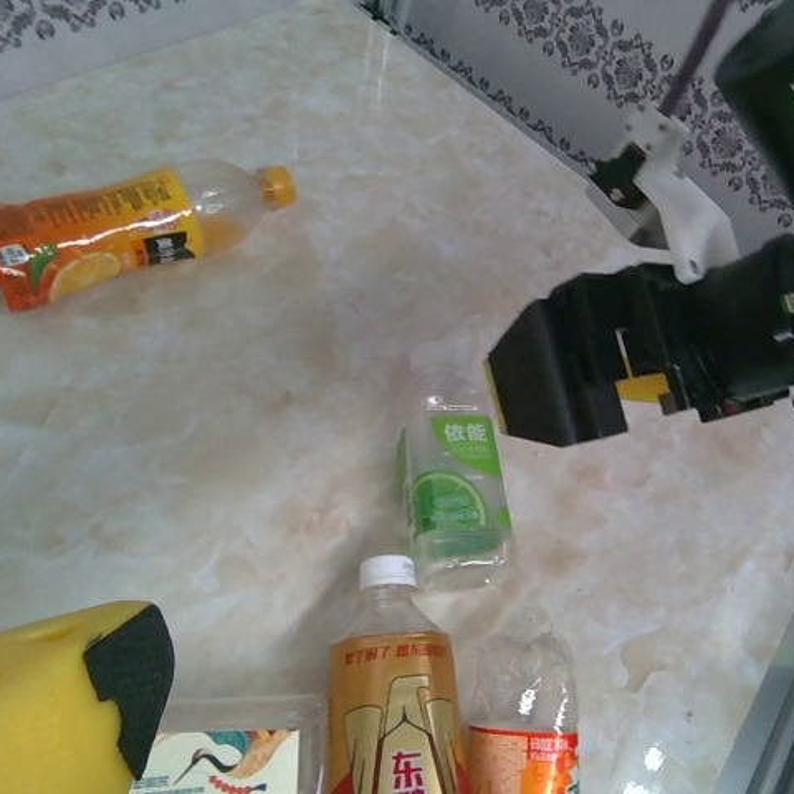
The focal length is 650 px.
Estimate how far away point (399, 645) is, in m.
0.314
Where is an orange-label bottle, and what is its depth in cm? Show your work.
Location: (396, 743)
Edge pixels: (330, 712), (459, 712)
Size in the image = 459 - 330 = 129 px
Physical size ≈ 6.1 cm
Distance = focal length · physical size / size in the image = 650 · 6.1 / 129 = 30.7 cm
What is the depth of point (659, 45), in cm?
60.1
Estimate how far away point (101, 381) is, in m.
0.407
